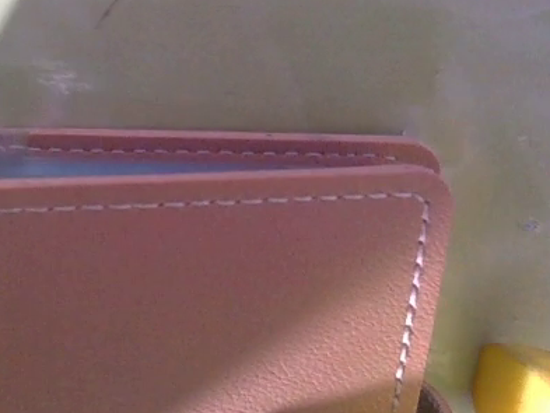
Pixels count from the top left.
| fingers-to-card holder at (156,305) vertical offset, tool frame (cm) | up 3 |
